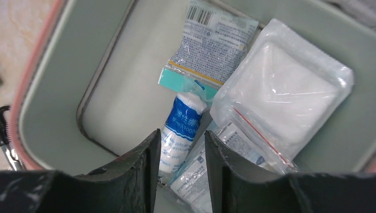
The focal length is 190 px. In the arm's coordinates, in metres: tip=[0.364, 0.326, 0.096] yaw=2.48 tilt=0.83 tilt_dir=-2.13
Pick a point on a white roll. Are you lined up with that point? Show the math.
White roll: at (181, 128)
Spot straight below the gripper: (187, 127)
Error right in the image ≈ -0.005 m
Error up in the image ≈ -0.001 m
Image right, in the arm's axes = (cos(yaw), sin(yaw)) = (cos(2.48), sin(2.48)) = (-0.789, 0.614)
Image up, in the arm's axes = (-sin(yaw), cos(yaw)) = (-0.614, -0.789)
Move = error right * image right + error up * image up = -0.005 * (-0.789, 0.614) + (-0.001) * (-0.614, -0.789) = (0.005, -0.002) m
Goal = tip + move = (0.364, 0.326) + (0.005, -0.002) = (0.369, 0.324) m
Length of the move = sqrt(0.005^2 + (-0.002)^2) = 0.005 m
Lined up (within 0.02 m)? 0.005 < 0.02, so yes
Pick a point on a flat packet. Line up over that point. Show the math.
Flat packet: at (212, 44)
Spot straight below the gripper: (187, 127)
Error right in the image ≈ 0.023 m
Error up in the image ≈ 0.081 m
Image right, in the arm's axes = (cos(yaw), sin(yaw)) = (cos(2.48), sin(2.48)) = (-0.789, 0.614)
Image up, in the arm's axes = (-sin(yaw), cos(yaw)) = (-0.614, -0.789)
Move = error right * image right + error up * image up = 0.023 * (-0.789, 0.614) + 0.081 * (-0.614, -0.789) = (-0.068, -0.050) m
Goal = tip + move = (0.364, 0.326) + (-0.068, -0.050) = (0.296, 0.276) m
Length of the move = sqrt((-0.068)^2 + (-0.050)^2) = 0.084 m
Lined up already (within 0.02 m)? 0.084 >= 0.02, so no
